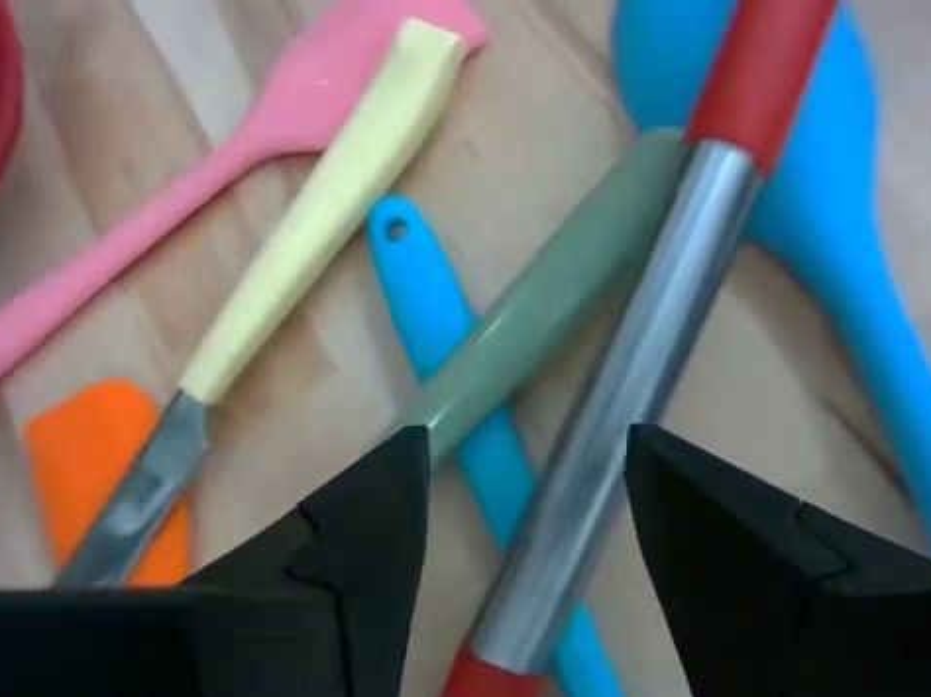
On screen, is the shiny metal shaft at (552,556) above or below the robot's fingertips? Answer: Below.
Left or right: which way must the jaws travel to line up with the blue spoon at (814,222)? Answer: right
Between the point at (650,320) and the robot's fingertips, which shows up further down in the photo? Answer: The robot's fingertips.
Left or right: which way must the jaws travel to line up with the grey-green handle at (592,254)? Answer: right
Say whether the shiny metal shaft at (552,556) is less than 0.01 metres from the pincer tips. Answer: No.
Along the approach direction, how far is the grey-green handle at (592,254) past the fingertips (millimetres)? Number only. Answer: 40
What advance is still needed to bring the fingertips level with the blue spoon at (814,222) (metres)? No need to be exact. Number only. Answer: 0.05
